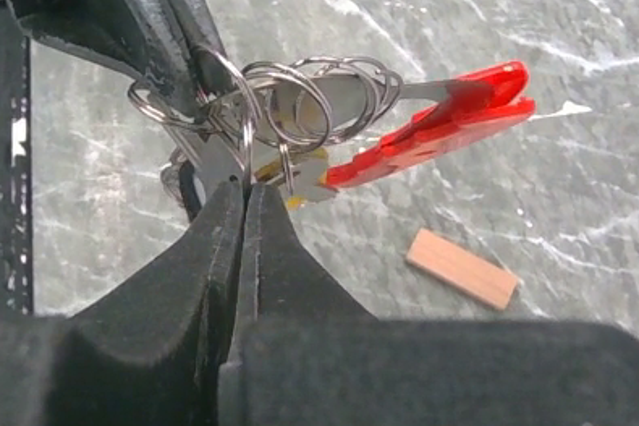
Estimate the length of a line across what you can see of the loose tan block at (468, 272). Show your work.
Real size ~ 7.5 cm
Endpoints: (412, 244), (511, 295)
Apparent size = sqrt((511 - 412)**2 + (295 - 244)**2) = 111 px
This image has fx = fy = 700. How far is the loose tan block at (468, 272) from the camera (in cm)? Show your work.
Distance = focal length * real size / apparent size = 700 * 7.5 / 111 = 47.3 cm
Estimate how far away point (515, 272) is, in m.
0.499
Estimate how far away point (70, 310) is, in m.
0.509
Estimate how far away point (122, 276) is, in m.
0.515
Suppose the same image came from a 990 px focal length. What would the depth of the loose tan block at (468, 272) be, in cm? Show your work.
Distance = focal length * real size / apparent size = 990 * 7.5 / 111 = 66.9 cm
